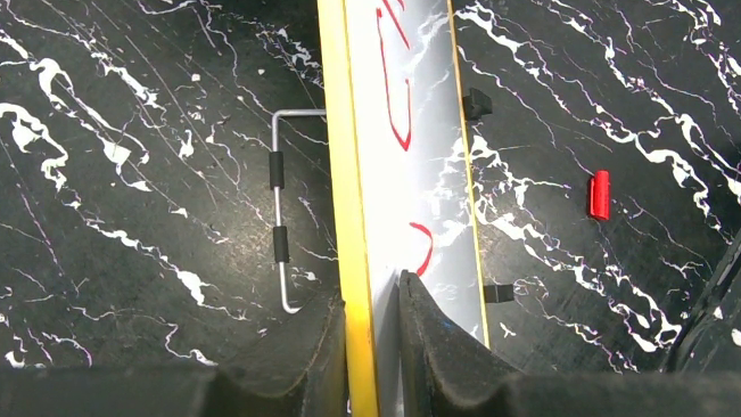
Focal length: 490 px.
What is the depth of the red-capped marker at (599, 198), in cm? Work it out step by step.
Physical size ≈ 4.1 cm
Opposite edges: (599, 171), (599, 219)
Size in pixels = 219 − 171 = 48 px
Distance from the camera = focal length × physical size / size in pixels = 490 × 4.1 / 48 = 41.9 cm
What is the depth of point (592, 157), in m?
0.431
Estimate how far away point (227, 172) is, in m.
0.367
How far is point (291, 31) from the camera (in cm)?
38.9
